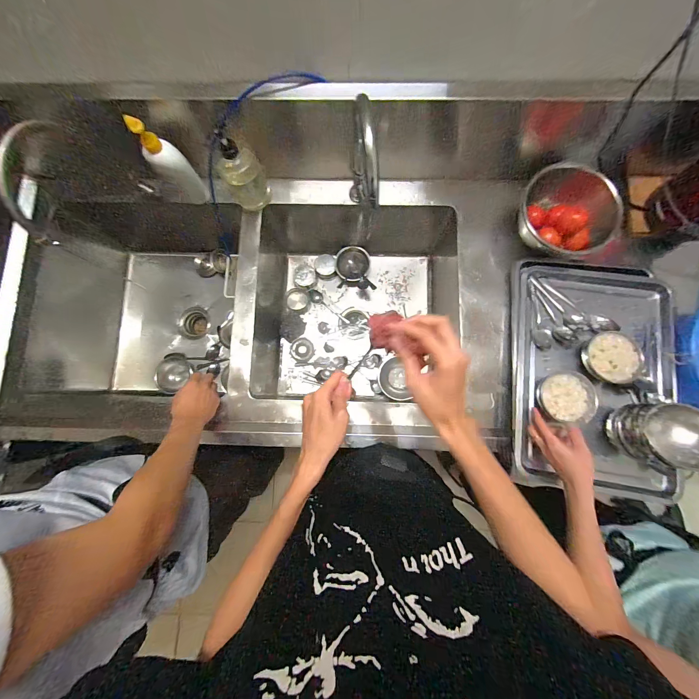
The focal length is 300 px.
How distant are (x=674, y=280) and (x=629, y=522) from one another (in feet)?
2.03

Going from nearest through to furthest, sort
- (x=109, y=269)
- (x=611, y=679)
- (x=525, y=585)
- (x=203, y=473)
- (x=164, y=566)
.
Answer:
(x=611, y=679)
(x=525, y=585)
(x=164, y=566)
(x=203, y=473)
(x=109, y=269)

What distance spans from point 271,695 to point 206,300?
3.461ft

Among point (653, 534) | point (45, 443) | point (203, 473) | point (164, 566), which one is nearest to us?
point (164, 566)

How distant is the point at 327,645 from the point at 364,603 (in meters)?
0.05

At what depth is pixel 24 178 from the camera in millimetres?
789

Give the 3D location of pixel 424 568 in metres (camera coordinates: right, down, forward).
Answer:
(0.092, 0.267, 0.359)

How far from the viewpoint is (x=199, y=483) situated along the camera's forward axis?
577 mm

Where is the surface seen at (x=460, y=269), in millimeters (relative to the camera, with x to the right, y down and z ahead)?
(279, -200, 741)

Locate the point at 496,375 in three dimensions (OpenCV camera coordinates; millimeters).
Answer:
(350, 62, 704)

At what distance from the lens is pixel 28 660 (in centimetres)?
25.0

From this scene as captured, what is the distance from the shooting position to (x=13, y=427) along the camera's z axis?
0.78 m

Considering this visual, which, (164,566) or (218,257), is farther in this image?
(218,257)

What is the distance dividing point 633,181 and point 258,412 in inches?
42.62

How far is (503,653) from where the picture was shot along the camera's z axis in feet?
0.83

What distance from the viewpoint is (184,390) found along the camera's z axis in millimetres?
640

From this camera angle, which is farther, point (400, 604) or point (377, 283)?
point (377, 283)

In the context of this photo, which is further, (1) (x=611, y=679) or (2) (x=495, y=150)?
(2) (x=495, y=150)

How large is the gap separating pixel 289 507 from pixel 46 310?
39.62 inches

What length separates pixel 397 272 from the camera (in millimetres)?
1025

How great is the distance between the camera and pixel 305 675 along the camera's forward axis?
230mm

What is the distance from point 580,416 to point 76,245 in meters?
1.43

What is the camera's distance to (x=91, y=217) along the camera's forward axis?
0.93 meters
